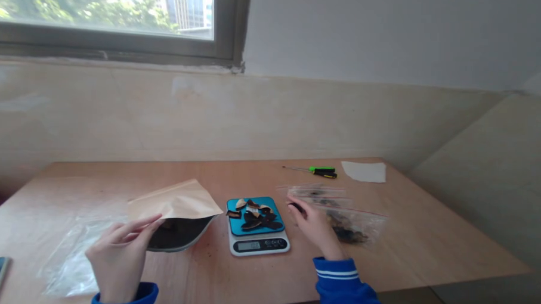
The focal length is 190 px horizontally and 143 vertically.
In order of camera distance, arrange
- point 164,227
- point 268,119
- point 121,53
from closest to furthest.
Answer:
1. point 164,227
2. point 121,53
3. point 268,119

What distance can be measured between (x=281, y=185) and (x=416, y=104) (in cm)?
58.4

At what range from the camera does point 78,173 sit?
51.2 cm

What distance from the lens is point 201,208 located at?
12.56 inches

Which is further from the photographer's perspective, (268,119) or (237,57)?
(268,119)

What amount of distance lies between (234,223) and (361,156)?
25.58 inches

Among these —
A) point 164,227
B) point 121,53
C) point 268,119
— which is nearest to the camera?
point 164,227

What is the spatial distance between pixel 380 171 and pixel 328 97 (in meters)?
0.42

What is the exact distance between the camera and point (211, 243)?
1.300 ft

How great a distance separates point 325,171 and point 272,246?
1.305 feet

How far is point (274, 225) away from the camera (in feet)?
1.43

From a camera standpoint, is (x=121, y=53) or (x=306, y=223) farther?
(x=121, y=53)

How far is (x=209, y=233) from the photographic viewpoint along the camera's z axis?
0.42 m

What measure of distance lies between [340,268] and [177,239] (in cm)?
31.6

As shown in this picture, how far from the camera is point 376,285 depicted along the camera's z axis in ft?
1.29

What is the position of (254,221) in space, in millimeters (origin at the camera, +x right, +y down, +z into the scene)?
(-40, 218, 429)

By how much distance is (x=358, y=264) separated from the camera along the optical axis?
427 mm

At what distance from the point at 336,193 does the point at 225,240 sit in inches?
13.59

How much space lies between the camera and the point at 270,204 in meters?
0.50

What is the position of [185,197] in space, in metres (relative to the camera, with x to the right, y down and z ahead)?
(-0.173, 0.123, 0.357)

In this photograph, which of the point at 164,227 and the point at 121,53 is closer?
the point at 164,227

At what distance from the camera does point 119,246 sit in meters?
0.20

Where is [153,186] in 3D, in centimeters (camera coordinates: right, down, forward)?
(-34.1, 13.4, 50.5)
